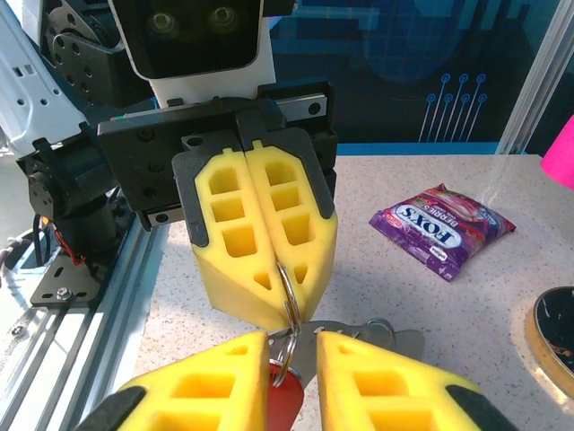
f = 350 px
lateral move to align with the packet (centimetres) = right: 20.1
the packet distance along gripper axis (centimetres) = 34.6
